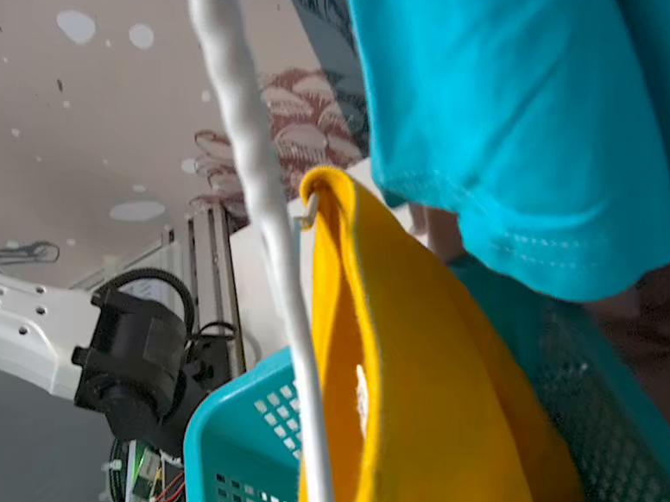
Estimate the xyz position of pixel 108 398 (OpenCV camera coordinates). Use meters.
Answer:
(-0.165, 0.102, 0.414)

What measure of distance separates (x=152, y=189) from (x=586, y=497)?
0.587 m

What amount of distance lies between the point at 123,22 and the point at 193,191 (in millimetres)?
191

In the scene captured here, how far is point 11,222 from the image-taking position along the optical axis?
72.6cm

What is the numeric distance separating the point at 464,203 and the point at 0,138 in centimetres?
65.2

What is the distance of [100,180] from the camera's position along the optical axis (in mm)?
718

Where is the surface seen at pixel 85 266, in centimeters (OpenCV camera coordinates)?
(-33.1, 2.3, 78.2)

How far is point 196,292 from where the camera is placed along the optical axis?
26.30 inches

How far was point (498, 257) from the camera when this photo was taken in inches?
6.80

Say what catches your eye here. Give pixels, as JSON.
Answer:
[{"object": "white wire hanger", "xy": [254, 145]}]

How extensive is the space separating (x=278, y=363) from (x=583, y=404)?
7.77 inches

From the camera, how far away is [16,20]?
1.991 feet

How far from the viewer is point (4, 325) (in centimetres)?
39.7

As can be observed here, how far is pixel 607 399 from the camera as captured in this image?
29.8 cm

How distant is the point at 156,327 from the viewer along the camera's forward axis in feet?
1.438
